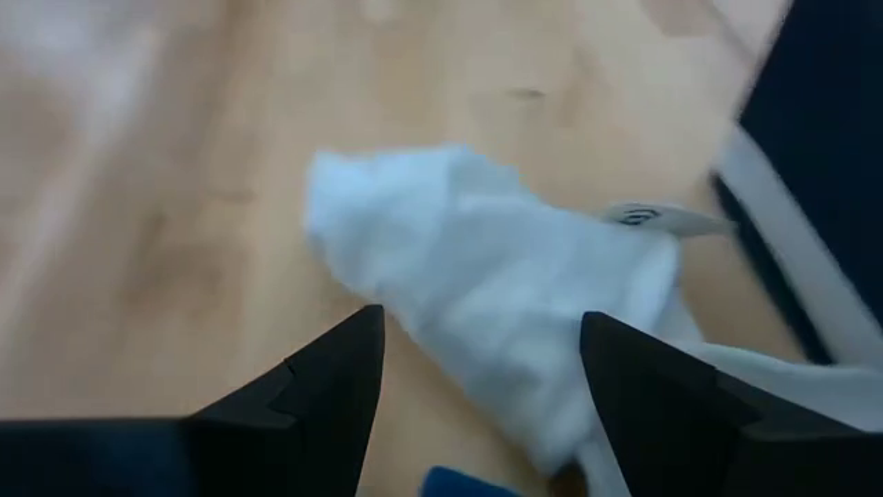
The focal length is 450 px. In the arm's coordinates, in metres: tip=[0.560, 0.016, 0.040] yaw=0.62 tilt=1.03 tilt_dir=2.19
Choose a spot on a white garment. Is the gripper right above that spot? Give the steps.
White garment: pixel (513, 304)
Going straight down, the gripper lands at: (481, 358)
Offset right in the picture ≈ 0.008 m
Offset up in the picture ≈ 0.014 m
Picture right, in the arm's axes = (cos(yaw), sin(yaw)) = (cos(0.62), sin(0.62)) = (0.814, 0.581)
Picture up, in the arm's axes = (-sin(yaw), cos(yaw)) = (-0.581, 0.814)
Move = offset right × picture right + offset up × picture up = 0.008 × (0.814, 0.581) + 0.014 × (-0.581, 0.814) = (-0.002, 0.016) m
New position = tip + move = (0.560, 0.016) + (-0.002, 0.016) = (0.558, 0.032) m
Distance to move = √((-0.002)² + 0.016²) = 0.016 m
Lined up (within 0.02 m)? 0.016 < 0.02, so yes
